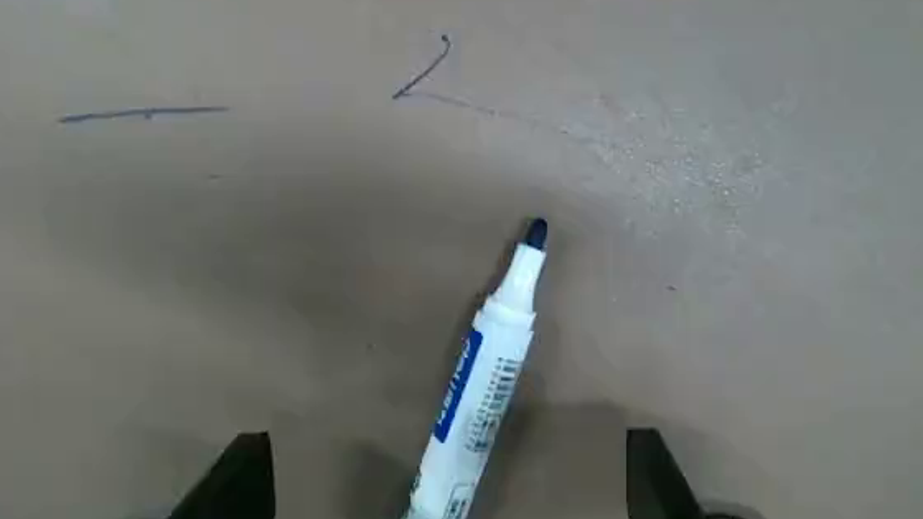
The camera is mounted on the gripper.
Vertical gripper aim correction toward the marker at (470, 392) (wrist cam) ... up
